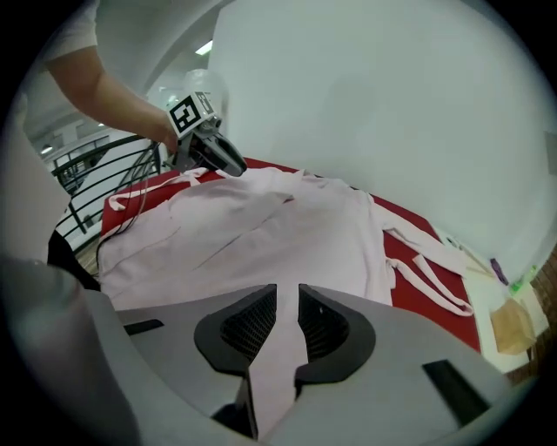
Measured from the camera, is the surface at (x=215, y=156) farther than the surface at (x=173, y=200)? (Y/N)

N

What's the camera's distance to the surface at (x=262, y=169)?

Approx. 21.1 inches

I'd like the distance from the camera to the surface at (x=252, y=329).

Approx. 3.0 inches

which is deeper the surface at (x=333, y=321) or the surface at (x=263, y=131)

The surface at (x=263, y=131)

